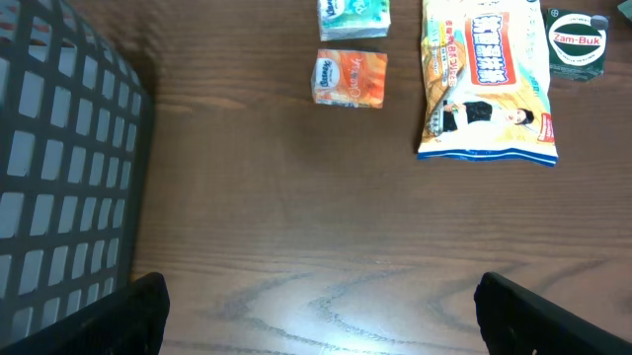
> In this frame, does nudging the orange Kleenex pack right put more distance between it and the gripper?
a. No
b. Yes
b
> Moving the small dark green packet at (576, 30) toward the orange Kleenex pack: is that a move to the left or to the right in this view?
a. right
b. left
b
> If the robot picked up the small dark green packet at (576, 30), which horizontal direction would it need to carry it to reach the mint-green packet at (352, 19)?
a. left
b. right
a
